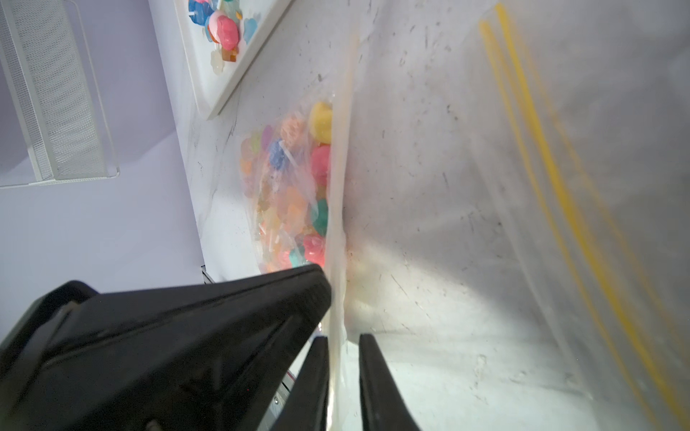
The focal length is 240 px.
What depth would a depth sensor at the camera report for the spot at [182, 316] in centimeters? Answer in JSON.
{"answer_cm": 7.5}
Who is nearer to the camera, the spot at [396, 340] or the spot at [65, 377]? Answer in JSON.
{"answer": "spot at [65, 377]"}
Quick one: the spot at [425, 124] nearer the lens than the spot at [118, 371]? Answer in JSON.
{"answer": false}
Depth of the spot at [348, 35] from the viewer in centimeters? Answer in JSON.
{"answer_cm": 12.8}
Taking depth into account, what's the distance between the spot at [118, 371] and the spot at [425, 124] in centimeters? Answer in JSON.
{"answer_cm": 12.7}
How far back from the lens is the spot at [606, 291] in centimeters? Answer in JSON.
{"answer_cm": 7.3}
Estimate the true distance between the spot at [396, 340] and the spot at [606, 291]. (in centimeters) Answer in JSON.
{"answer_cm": 10.0}
